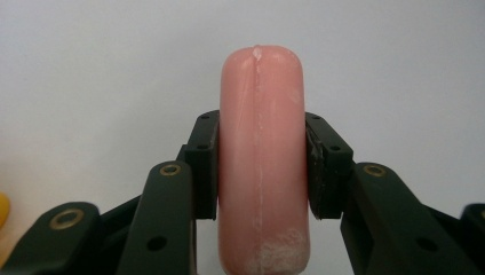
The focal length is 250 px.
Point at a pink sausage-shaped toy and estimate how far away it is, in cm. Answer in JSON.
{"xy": [260, 160], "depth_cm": 7.2}
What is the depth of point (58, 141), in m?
0.185
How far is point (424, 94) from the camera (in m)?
0.204
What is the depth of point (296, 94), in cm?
7.8
